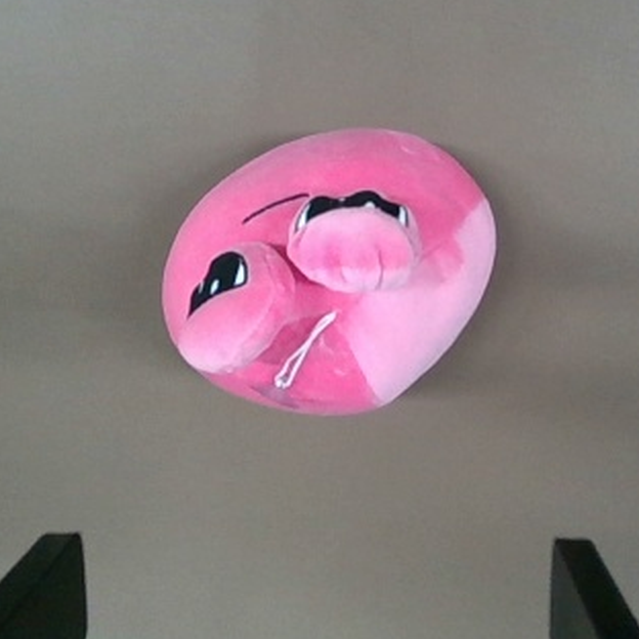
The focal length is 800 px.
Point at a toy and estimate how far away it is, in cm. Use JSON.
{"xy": [326, 271], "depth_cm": 33.1}
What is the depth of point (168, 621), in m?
0.581
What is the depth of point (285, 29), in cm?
48.1
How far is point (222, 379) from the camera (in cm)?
41.1
